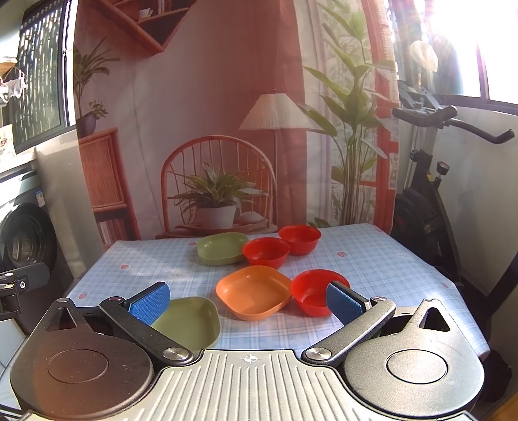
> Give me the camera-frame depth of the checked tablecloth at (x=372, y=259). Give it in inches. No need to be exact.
23 in
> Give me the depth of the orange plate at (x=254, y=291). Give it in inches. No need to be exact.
20 in
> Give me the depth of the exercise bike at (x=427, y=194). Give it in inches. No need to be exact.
29 in
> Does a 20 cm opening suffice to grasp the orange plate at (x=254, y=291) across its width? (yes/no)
yes
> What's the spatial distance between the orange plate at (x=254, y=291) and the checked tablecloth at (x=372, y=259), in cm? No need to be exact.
32 cm
